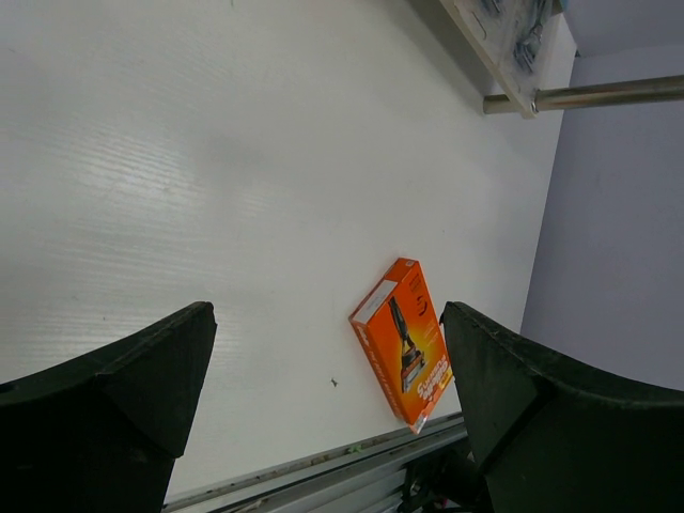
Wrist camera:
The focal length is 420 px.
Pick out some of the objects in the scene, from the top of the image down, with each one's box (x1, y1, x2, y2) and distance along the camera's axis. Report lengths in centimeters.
1. metal rod: [483, 75, 684, 114], 42.4 cm
2. orange box: [349, 259, 452, 433], 43.0 cm

